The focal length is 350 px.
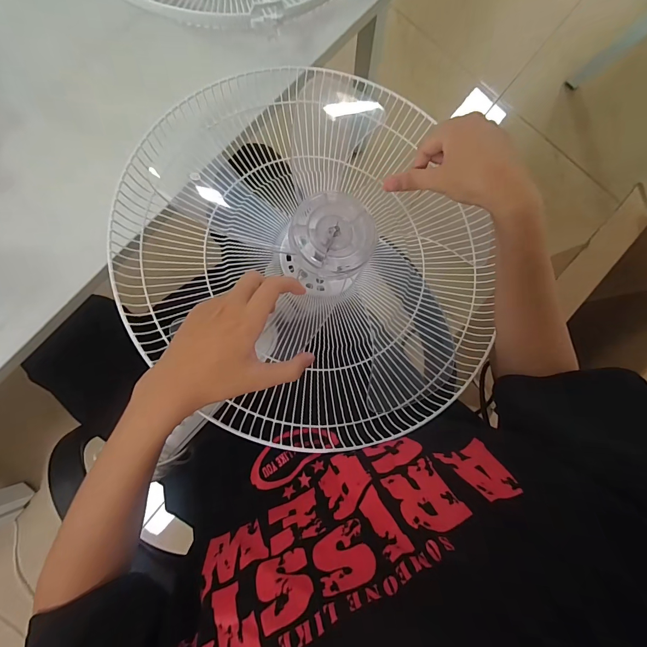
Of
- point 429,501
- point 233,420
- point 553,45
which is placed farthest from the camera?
point 553,45

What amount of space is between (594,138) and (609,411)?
1.715 metres

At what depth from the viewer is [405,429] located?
36.5 centimetres

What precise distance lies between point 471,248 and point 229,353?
345mm

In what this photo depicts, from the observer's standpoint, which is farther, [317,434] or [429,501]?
[317,434]

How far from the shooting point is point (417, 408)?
0.390m

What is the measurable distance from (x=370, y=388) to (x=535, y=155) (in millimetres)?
1438

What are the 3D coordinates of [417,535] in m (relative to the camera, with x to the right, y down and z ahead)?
(0.060, 0.135, 0.221)

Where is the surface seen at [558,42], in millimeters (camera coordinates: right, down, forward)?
(949, -1134, 1398)

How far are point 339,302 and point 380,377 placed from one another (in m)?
0.104

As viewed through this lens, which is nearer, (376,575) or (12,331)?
(376,575)

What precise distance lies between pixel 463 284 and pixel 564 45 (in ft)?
5.264

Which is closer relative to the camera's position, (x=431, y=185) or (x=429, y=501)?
(x=429, y=501)

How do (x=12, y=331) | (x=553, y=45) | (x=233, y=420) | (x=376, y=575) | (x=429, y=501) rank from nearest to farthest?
1. (x=376, y=575)
2. (x=429, y=501)
3. (x=233, y=420)
4. (x=12, y=331)
5. (x=553, y=45)

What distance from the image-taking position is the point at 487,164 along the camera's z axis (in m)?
0.319

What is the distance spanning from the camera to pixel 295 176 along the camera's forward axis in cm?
45.1

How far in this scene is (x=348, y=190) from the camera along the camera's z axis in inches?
18.11

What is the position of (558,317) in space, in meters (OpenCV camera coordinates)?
(0.243, -0.006, 0.358)

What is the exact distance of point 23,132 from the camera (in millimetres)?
421

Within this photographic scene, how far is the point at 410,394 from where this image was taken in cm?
40.8

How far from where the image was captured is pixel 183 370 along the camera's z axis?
286 millimetres

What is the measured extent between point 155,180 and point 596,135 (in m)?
1.823

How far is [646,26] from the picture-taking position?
1.142 meters
